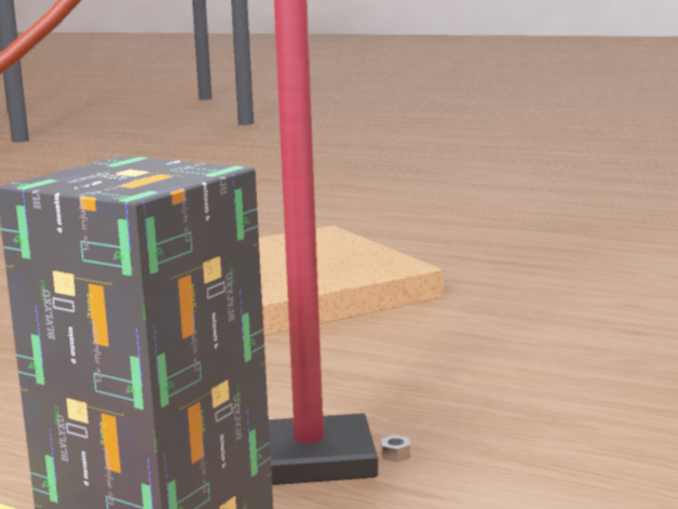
the point at [118, 148] vs the nut @ [395, 449], which is further away
Answer:
My answer is the point at [118, 148].
Could you estimate how far the point at [279, 453] is from the camera?
Answer:
The depth is 59.9cm.
Distance of the point at [80, 305] from camera < 52cm? Return a boolean.
Answer:
True
